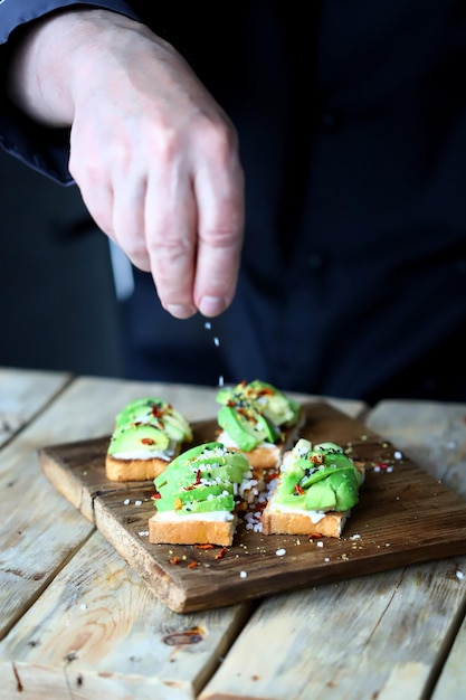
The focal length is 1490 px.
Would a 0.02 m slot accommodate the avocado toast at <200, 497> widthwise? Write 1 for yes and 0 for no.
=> 0
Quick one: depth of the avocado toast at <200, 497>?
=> 0.781 m
